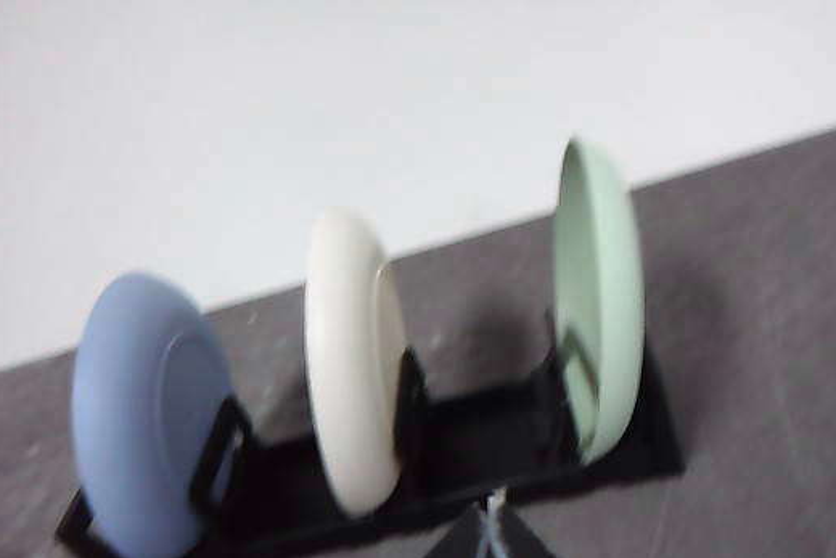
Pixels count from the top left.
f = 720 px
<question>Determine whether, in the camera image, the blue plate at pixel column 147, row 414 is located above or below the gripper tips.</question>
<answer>In the camera image, the blue plate at pixel column 147, row 414 is above the gripper tips.</answer>
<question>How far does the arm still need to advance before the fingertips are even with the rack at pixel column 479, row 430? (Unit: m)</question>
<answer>0.376 m.</answer>
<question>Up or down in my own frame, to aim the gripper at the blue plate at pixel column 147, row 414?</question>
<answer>The gripper should go down.</answer>
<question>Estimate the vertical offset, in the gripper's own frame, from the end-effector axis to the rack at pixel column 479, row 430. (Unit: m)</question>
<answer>It's 0.156 m down.</answer>
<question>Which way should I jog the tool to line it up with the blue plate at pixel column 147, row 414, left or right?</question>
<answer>left</answer>
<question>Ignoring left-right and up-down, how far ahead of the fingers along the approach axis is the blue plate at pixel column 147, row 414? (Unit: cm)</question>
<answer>Roughly 27.5 cm ahead of the tips.</answer>
